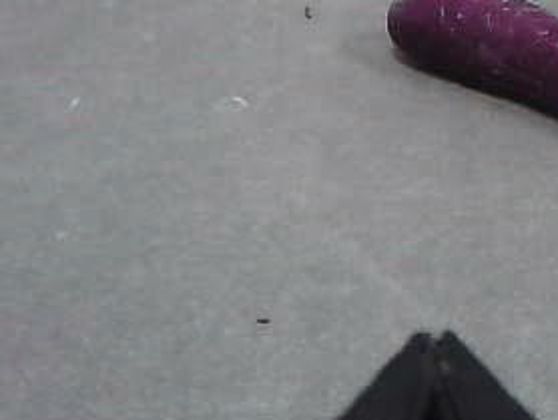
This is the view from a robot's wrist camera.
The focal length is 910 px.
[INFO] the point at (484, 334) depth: 28.2 cm.
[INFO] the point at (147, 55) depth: 47.4 cm.
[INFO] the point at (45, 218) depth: 36.9 cm.
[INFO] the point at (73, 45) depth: 49.3 cm.
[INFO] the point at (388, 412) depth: 10.2 cm.
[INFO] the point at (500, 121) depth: 38.0 cm.
